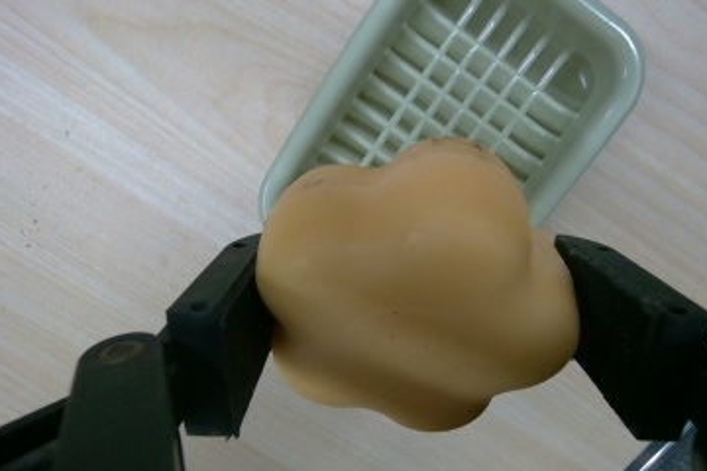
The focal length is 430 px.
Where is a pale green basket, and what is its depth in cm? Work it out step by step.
Position in the image: (511, 73)
Opposite edges: (309, 107), (627, 114)
Size in the image = √((627 - 309)² + (114 - 107)²) = 318 px
Actual size ≈ 10.2 cm
Depth = focal length × actual size / size in the image = 430 × 10.2 / 318 = 13.8 cm
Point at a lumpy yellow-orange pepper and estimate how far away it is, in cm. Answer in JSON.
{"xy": [415, 289], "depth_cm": 7.1}
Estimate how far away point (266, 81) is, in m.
0.17
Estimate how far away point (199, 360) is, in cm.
6.8
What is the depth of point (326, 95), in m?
0.14
